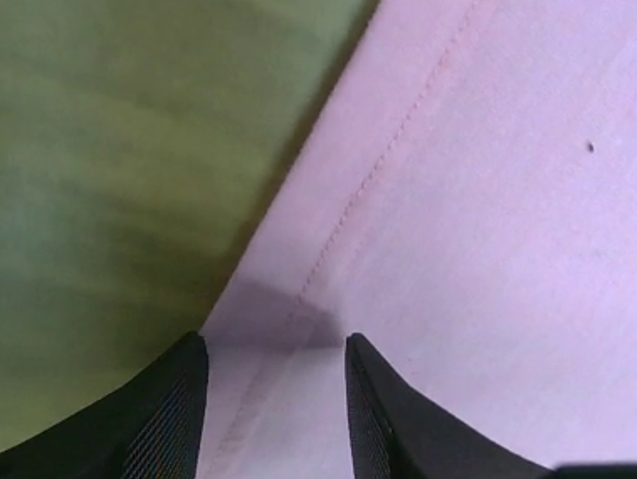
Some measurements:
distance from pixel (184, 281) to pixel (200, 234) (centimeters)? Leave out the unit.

1.2

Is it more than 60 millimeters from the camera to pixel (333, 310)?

Yes

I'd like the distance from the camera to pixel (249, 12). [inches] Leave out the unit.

5.1

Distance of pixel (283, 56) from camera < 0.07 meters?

No

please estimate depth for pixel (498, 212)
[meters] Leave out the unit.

0.152

